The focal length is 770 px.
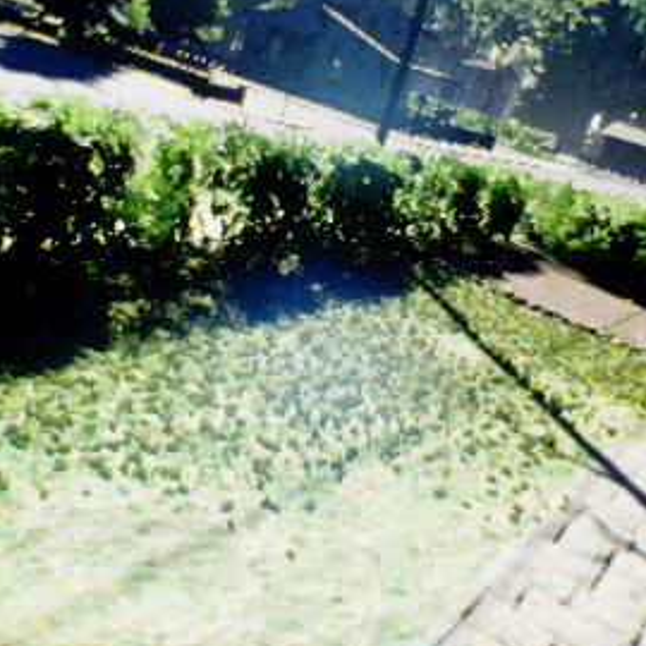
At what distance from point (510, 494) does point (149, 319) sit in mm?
3887

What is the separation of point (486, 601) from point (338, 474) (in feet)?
4.69

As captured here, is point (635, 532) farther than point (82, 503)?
Yes

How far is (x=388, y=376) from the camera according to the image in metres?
8.22

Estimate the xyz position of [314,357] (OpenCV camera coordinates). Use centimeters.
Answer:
(-7, 32, 827)

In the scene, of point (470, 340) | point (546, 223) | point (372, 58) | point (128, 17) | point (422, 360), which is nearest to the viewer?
point (422, 360)

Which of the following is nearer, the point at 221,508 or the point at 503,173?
the point at 221,508

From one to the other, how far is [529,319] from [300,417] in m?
6.65

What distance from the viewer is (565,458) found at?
7.70 m

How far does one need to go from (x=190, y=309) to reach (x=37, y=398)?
2830 mm

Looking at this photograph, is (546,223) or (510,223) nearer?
(510,223)

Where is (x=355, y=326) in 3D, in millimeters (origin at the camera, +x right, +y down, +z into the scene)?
(418, -8, 9595)

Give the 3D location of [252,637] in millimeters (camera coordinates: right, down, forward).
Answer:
(-366, 1637, 4351)

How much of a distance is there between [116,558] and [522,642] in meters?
2.50

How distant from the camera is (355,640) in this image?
456 centimetres

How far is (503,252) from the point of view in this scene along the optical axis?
17.5 m

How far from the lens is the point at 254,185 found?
968cm

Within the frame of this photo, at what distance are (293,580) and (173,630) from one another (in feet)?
2.86

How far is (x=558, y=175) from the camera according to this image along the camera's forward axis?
177 feet

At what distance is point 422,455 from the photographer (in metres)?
6.88

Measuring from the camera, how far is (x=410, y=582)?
17.0 ft

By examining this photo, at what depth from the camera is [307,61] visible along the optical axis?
54.7 meters

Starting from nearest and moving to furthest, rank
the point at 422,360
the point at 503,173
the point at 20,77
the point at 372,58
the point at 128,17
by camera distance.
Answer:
the point at 422,360 → the point at 503,173 → the point at 20,77 → the point at 128,17 → the point at 372,58
